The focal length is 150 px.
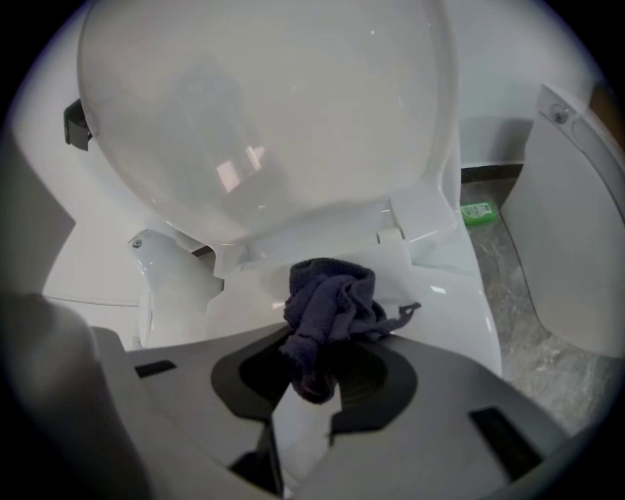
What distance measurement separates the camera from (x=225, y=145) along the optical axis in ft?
0.347

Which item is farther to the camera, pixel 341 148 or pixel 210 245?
pixel 210 245

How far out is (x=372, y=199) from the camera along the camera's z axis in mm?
140

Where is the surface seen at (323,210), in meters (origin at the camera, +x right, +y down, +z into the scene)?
(0.010, -0.047, 0.162)

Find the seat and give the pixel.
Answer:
[444, 303]

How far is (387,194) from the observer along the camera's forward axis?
133 mm

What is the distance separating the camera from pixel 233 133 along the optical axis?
97 mm

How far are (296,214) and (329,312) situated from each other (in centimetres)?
12.3

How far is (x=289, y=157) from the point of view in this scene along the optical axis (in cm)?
11.7

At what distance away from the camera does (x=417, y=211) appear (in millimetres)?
114

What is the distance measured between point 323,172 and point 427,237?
108 mm

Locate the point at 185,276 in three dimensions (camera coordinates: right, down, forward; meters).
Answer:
(-0.698, 0.133, 0.639)

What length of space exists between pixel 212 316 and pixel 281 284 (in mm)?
129

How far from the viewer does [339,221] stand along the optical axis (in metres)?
0.154

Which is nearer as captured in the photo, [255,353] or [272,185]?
[255,353]

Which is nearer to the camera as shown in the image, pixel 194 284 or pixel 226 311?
pixel 226 311

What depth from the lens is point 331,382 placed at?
0.087m

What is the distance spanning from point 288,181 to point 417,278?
145 mm
